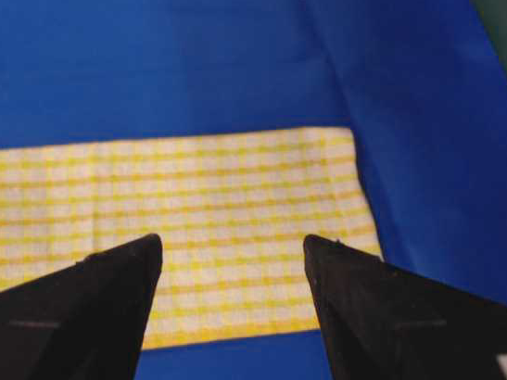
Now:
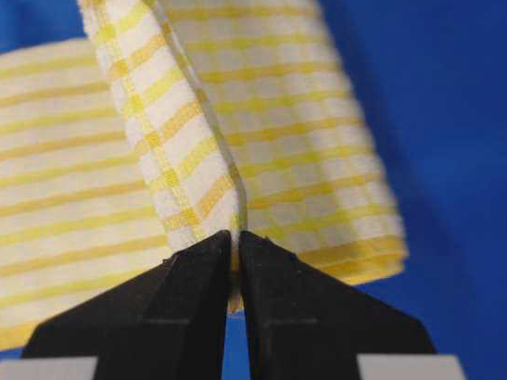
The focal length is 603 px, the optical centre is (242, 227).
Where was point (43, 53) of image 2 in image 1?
out of view
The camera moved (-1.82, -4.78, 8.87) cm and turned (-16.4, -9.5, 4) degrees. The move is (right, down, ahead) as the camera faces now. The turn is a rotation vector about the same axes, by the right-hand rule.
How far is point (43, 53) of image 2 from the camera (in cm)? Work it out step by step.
Match in image 1: out of view, so can't triangulate
Depth by eye: about 29.3 cm
